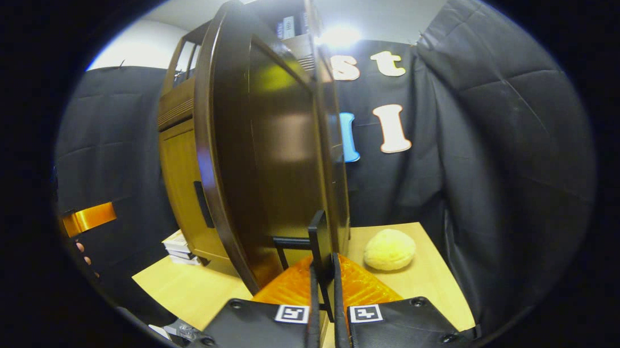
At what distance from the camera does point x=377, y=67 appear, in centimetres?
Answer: Roughly 94.6 cm.
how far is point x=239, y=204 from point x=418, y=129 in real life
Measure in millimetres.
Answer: approx 1103 mm
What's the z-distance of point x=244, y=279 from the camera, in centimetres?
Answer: It's about 10.3 cm away.
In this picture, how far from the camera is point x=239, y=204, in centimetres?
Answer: Around 10.5 cm.
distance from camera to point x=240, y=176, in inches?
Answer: 4.3 in.
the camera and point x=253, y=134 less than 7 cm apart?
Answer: No
